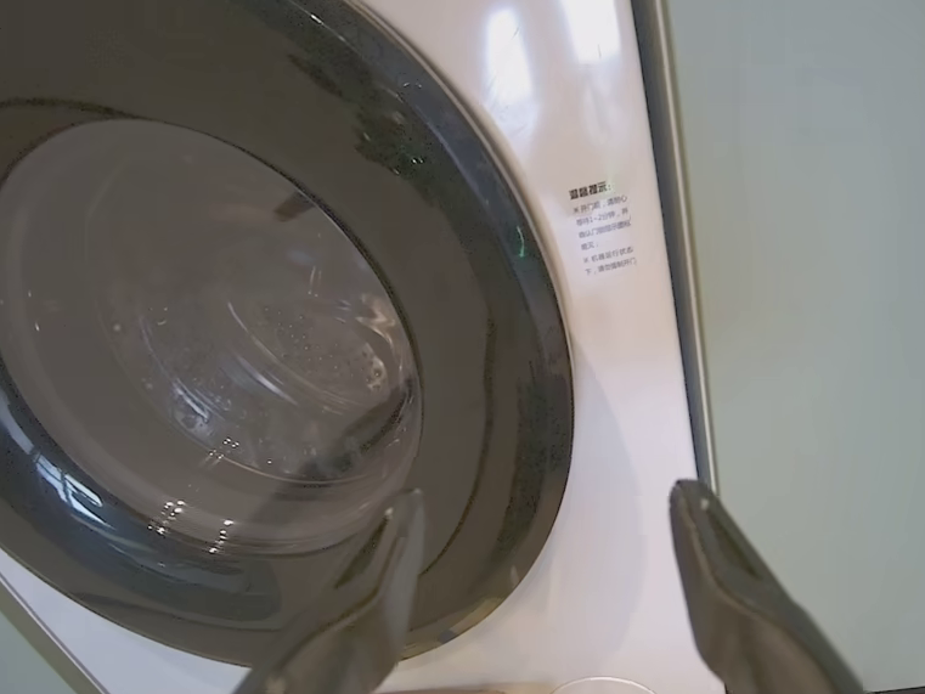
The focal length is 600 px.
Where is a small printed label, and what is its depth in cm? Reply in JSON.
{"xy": [603, 219], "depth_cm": 31.3}
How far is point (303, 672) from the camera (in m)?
0.07
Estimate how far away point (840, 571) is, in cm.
43.1
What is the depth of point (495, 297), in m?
0.30
